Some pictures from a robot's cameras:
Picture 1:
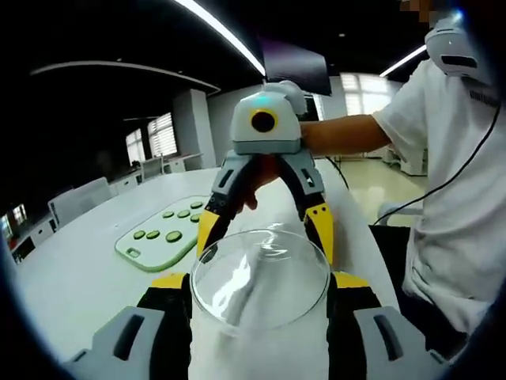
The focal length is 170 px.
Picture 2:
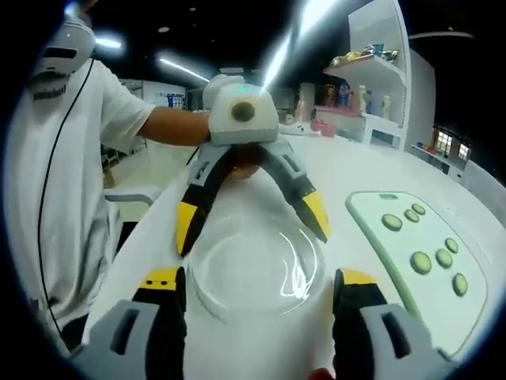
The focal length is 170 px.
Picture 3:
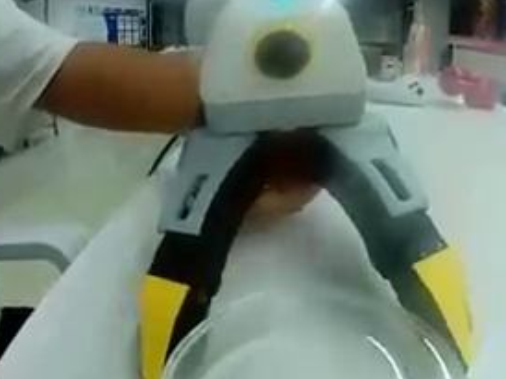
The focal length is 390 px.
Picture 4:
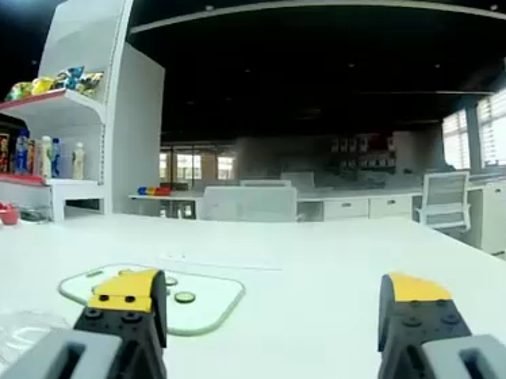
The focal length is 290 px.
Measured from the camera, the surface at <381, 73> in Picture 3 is 1101 millimeters away.
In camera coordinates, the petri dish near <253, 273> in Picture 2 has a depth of 123 millimeters.
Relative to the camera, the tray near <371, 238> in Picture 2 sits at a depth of 152 millimeters.
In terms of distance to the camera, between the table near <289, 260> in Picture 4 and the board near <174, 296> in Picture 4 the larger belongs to the table.
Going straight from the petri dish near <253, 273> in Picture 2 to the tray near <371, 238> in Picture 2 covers 134 millimeters.
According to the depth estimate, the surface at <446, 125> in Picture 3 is 541 millimeters from the camera.
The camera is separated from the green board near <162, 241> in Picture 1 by 252 millimeters.
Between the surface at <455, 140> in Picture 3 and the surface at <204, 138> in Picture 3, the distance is 389 millimeters.
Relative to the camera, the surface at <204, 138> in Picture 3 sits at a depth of 195 millimeters.
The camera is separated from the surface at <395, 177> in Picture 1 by 2390 millimeters.
